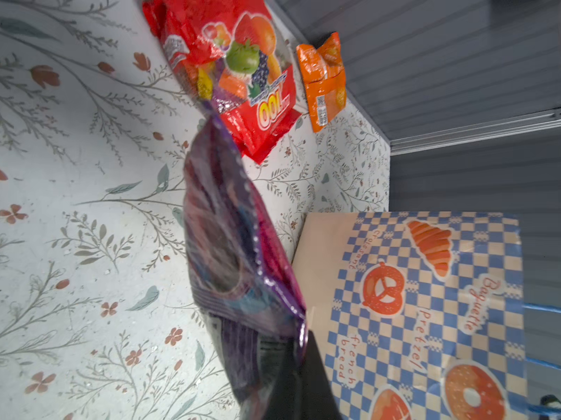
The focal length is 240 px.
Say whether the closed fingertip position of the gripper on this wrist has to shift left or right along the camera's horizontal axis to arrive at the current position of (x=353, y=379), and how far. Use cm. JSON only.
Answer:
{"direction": "right", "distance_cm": 7.1}

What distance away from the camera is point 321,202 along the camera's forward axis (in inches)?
18.15

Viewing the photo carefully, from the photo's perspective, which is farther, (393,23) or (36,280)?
(393,23)

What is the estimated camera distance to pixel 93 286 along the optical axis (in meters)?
0.208

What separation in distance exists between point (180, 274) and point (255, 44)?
9.61 inches

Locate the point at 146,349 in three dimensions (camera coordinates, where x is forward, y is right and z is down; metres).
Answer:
(0.235, -0.126, 0.124)

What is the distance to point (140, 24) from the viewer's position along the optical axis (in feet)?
0.786

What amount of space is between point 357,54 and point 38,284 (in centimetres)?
57.5

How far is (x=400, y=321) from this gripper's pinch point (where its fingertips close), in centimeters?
19.6

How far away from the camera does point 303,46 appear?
38.0 centimetres

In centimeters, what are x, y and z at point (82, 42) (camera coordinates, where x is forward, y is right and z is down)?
(20.7, -16.0, -12.8)

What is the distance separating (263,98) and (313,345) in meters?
0.259

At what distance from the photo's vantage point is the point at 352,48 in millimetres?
472

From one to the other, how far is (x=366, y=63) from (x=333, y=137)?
171mm

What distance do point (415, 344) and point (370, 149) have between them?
519mm

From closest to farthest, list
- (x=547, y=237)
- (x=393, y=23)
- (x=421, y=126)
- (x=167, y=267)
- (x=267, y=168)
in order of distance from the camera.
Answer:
(x=167, y=267) → (x=267, y=168) → (x=393, y=23) → (x=547, y=237) → (x=421, y=126)

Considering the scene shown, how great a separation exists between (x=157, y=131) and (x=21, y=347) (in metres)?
0.186

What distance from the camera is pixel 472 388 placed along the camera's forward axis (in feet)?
0.625

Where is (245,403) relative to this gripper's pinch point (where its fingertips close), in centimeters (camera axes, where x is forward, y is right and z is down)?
(1.0, -2.2, 2.8)

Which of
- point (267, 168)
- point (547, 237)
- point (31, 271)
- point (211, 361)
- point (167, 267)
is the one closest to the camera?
point (31, 271)

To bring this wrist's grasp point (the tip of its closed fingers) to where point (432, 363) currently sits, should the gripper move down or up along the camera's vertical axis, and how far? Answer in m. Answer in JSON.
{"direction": "down", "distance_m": 0.086}

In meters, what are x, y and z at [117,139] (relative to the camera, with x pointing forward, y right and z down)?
(0.223, -0.143, -0.059)

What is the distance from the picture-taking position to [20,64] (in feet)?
0.600

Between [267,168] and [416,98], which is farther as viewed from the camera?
[416,98]

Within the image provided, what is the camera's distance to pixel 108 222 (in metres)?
0.217

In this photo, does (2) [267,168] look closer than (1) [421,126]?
Yes

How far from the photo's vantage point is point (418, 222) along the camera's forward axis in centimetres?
27.4
